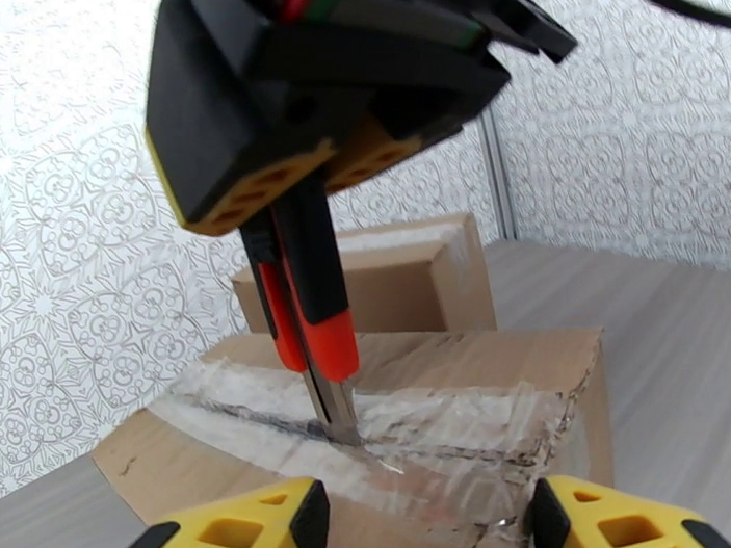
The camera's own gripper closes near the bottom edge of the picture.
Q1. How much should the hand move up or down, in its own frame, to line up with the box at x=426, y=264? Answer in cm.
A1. down: 5.2 centimetres

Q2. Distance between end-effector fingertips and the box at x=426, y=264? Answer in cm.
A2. 25.0 centimetres

